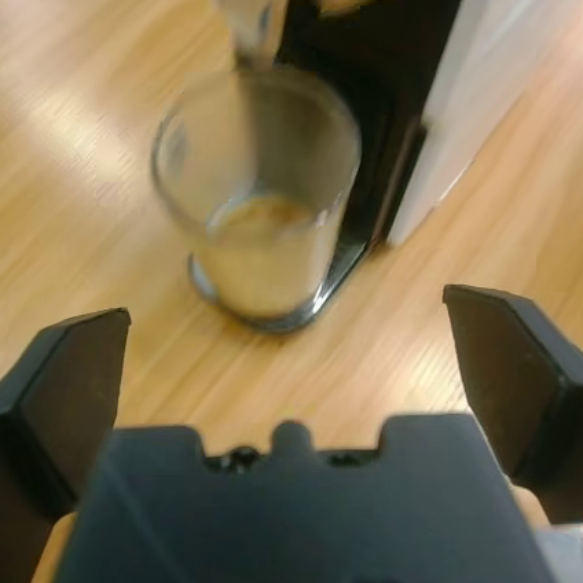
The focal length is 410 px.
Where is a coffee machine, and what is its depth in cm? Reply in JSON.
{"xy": [429, 62], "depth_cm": 12.4}
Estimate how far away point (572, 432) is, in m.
0.077
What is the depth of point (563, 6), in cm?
18.9
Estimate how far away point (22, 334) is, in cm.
24.0
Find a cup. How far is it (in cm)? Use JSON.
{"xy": [259, 147], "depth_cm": 19.4}
